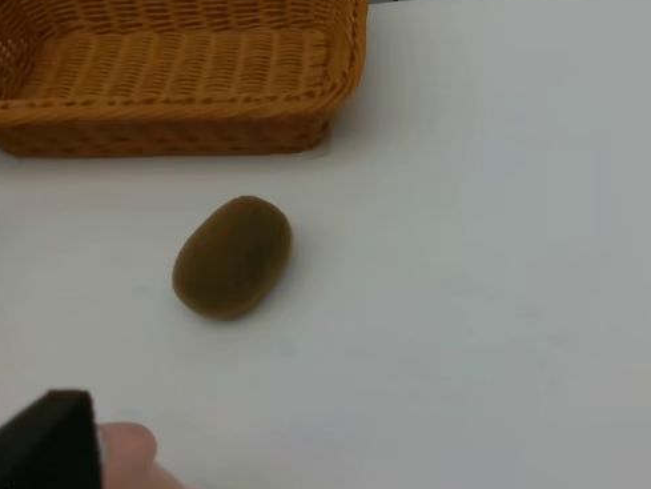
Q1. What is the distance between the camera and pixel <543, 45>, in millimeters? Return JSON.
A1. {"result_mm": 604}

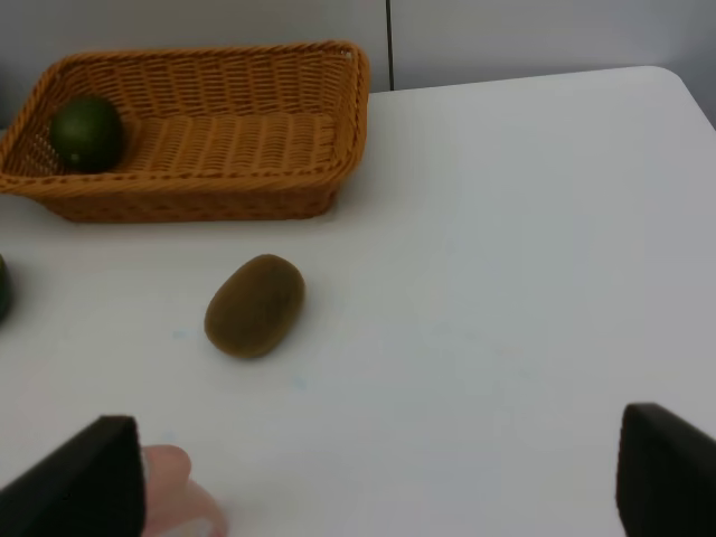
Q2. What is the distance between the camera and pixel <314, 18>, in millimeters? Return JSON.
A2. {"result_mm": 640}

